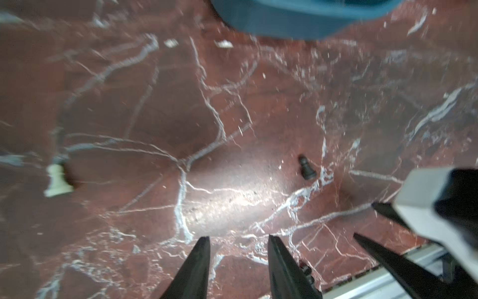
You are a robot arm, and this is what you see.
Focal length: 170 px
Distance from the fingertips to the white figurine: 16 cm.
